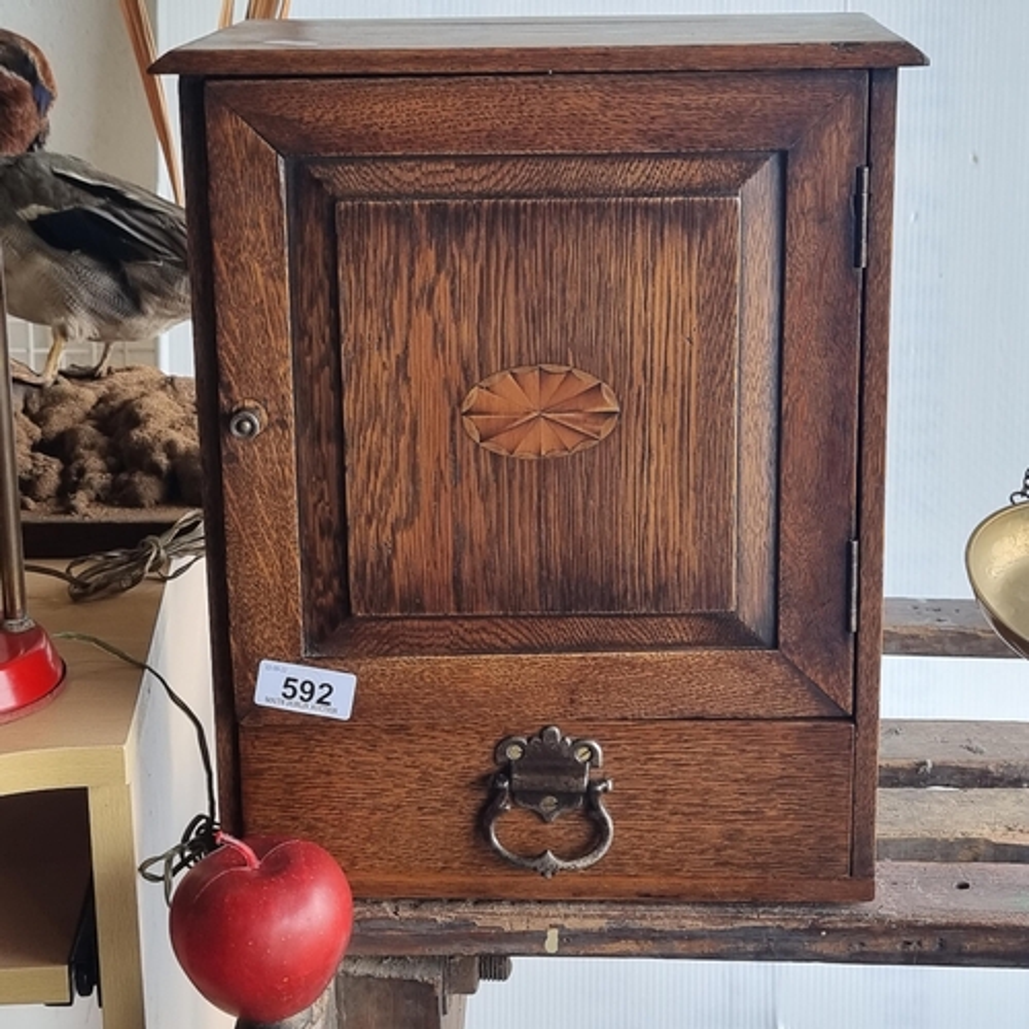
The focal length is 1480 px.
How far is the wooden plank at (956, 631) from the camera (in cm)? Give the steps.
Edge pixels: (882, 651), (1014, 654)
Actual size ~ 10.9 cm
Apparent size = sqrt((1014 - 882)**2 + (654 - 651)**2) = 132 px
Distance from the camera = focal length * actual size / apparent size = 1480 * 10.9 / 132 = 122.2 cm
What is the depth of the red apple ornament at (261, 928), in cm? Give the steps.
Edge pixels: (261, 838), (261, 1024)
Actual size ~ 9.9 cm
Apparent size = 1024 - 838 = 186 px
Distance from the camera = focal length * actual size / apparent size = 1480 * 9.9 / 186 = 78.8 cm
